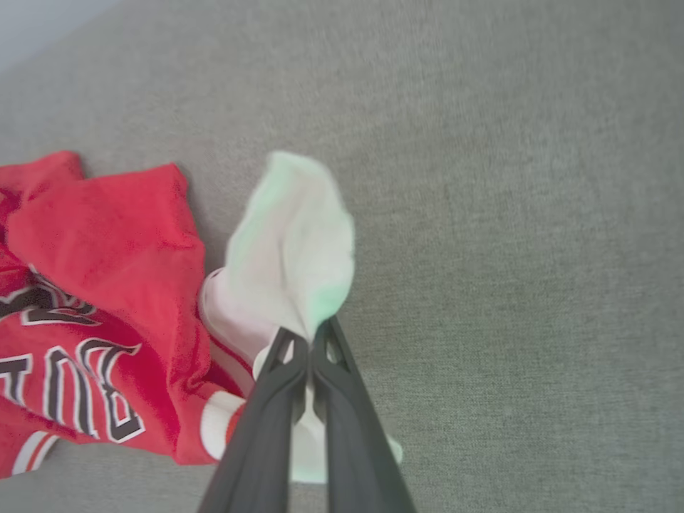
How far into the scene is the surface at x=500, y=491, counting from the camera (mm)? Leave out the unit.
158
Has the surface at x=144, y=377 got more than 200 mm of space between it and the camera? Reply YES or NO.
NO
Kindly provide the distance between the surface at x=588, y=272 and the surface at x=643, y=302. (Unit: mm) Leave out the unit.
23
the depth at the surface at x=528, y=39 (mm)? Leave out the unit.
167
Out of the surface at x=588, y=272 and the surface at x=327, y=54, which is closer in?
surface at x=588, y=272
